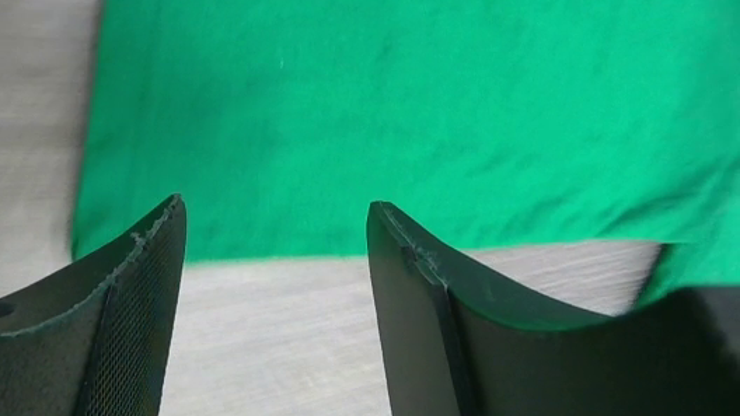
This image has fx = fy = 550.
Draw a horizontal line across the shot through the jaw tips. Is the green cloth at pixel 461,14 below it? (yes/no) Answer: No
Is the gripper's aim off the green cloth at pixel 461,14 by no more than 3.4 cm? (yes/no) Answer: No
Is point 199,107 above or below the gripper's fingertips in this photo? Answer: Above
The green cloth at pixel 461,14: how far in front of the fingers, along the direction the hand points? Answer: Approx. 10.2 cm
